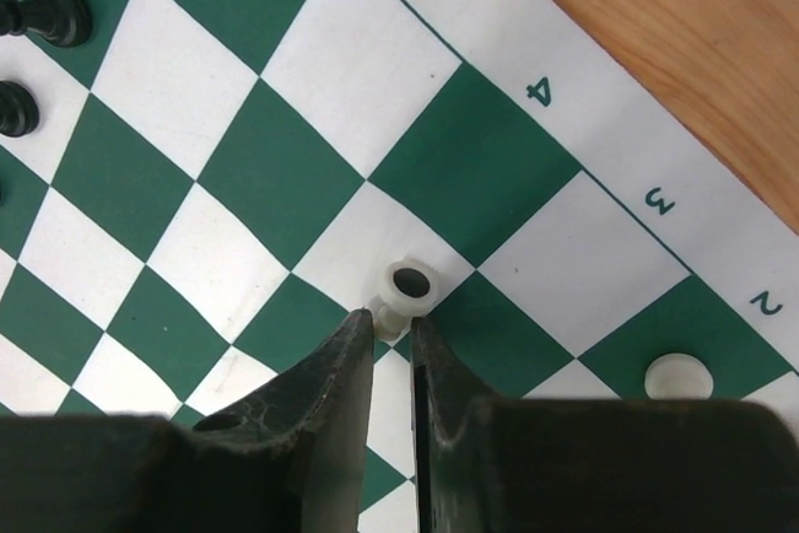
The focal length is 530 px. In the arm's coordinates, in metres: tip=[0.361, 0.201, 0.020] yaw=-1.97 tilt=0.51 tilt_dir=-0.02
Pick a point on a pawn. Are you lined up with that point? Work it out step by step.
Pawn: at (5, 109)
Going straight down, the gripper lands at: (390, 322)
Error right in the image ≈ -0.107 m
Error up in the image ≈ 0.058 m
Image right, in the arm's axes = (cos(yaw), sin(yaw)) = (cos(-1.97), sin(-1.97)) = (-0.389, -0.921)
Image up, in the arm's axes = (-sin(yaw), cos(yaw)) = (0.921, -0.389)
Move = error right × image right + error up × image up = -0.107 × (-0.389, -0.921) + 0.058 × (0.921, -0.389) = (0.095, 0.076) m
Target = tip + move = (0.361, 0.201) + (0.095, 0.076) = (0.456, 0.277) m
Distance to move = √(0.095² + 0.076²) = 0.122 m
Lined up (within 0.02 m)? 0.122 ≥ 0.02, so no
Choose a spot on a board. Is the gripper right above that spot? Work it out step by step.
Board: at (313, 122)
Going straight down, the gripper lands at: (390, 322)
Error right in the image ≈ -0.018 m
Error up in the image ≈ 0.055 m
Image right, in the arm's axes = (cos(yaw), sin(yaw)) = (cos(-1.97), sin(-1.97)) = (-0.389, -0.921)
Image up, in the arm's axes = (-sin(yaw), cos(yaw)) = (0.921, -0.389)
Move = error right × image right + error up × image up = -0.018 × (-0.389, -0.921) + 0.055 × (0.921, -0.389) = (0.058, -0.005) m
Target = tip + move = (0.361, 0.201) + (0.058, -0.005) = (0.419, 0.196) m
Distance to move = √(0.058² + (-0.005)²) = 0.058 m
Lined up (within 0.02 m)? 0.058 ≥ 0.02, so no
